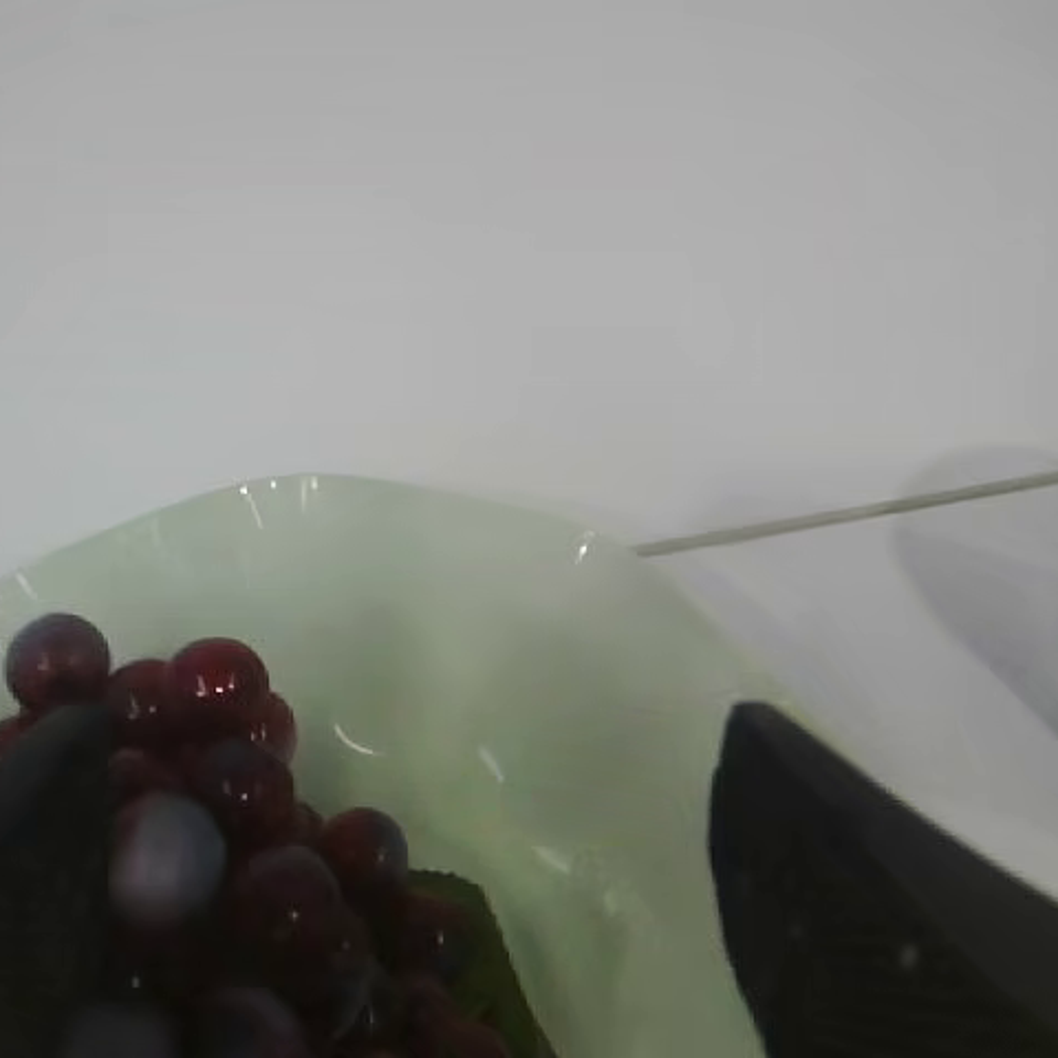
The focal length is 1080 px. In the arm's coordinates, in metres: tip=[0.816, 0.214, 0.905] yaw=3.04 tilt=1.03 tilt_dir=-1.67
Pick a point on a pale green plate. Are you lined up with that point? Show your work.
Pale green plate: pixel (523, 664)
Going straight down, the gripper lands at: (395, 1047)
Gap right in the picture ≈ 0.028 m
Gap up in the picture ≈ 0.076 m
Picture right, in the arm's axes = (cos(yaw), sin(yaw)) = (cos(3.04), sin(3.04)) = (-0.995, 0.101)
Picture up, in the arm's axes = (-sin(yaw), cos(yaw)) = (-0.101, -0.995)
Move = gap right × picture right + gap up × picture up = 0.028 × (-0.995, 0.101) + 0.076 × (-0.101, -0.995) = (-0.036, -0.073) m
Goal = tip + move = (0.816, 0.214) + (-0.036, -0.073) = (0.780, 0.141) m
Length of the move = √((-0.036)² + (-0.073)²) = 0.081 m
Lined up (within 0.02 m)? 0.081 ≥ 0.02, so no
